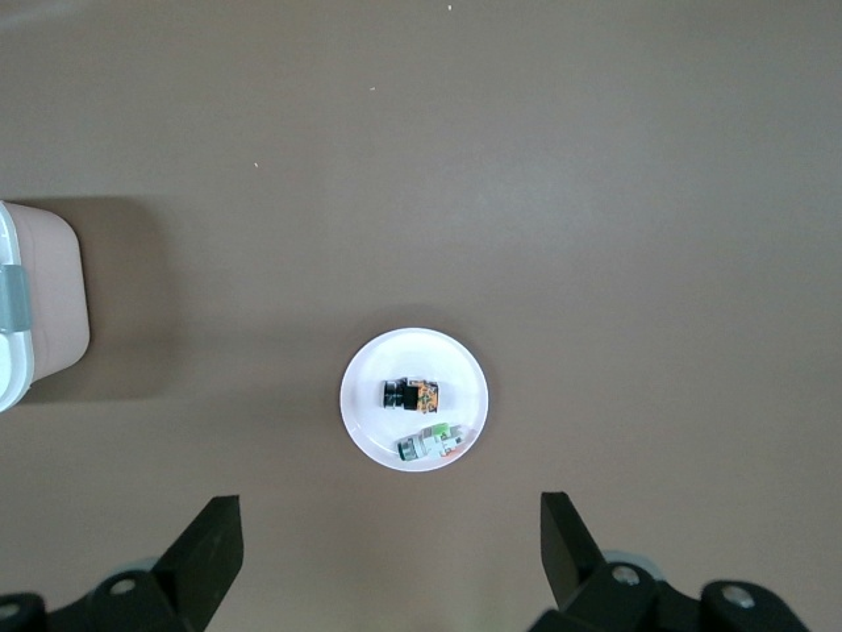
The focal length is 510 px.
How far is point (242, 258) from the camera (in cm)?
63.2
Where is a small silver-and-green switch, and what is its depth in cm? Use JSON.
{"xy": [428, 447], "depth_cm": 63.2}
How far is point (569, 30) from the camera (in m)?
0.590
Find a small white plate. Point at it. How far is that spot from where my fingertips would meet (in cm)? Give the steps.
Where the fingertips would meet: at (390, 503), depth ≈ 16.4 cm
Small white plate: at (362, 421), depth ≈ 65.2 cm
Forward = object depth - fingertip depth = 65.2 - 16.4 = 48.8 cm
Right of the fingertips ≈ -6.8 cm
Down from the fingertips ≈ 7.3 cm
Distance = sqrt(forward^2 + right^2 + down^2) = sqrt(48.8^2 + (-6.8)^2 + 7.3^2) = 49.8 cm
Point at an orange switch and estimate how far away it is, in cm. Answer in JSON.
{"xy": [411, 393], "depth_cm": 62.4}
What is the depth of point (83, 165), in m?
0.620
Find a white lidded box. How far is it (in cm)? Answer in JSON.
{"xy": [40, 303], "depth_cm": 53.4}
